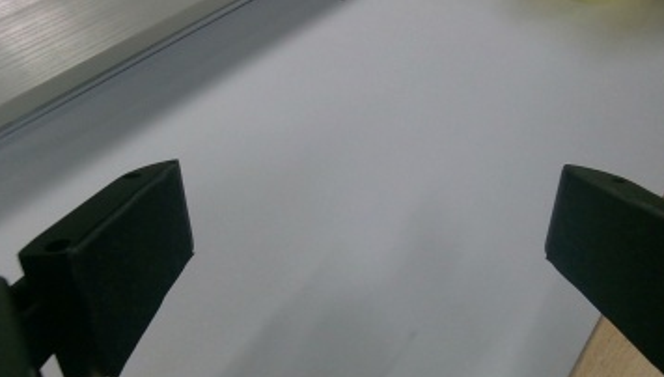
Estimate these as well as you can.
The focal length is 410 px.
From where the picture was taken, the surface at (526, 265) is about 14.8 centimetres away.
The surface at (608, 269) appears at a camera distance of 7.8 centimetres.
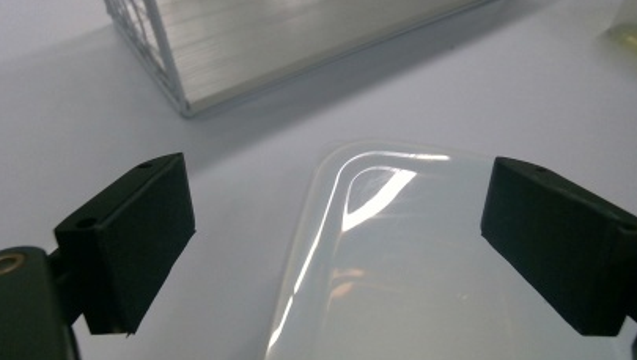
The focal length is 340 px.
From where the picture was taken, the surface at (628, 159) is about 24.3 centimetres away.
The surface at (535, 79) appears at a camera distance of 29.3 centimetres.
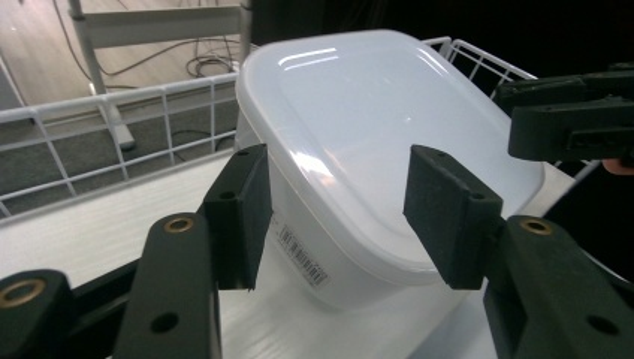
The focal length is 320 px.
From where the picture was taken, the surface at (398, 299) is about 35.6 centimetres away.
The surface at (328, 325) appears at a camera distance of 32.3 centimetres.
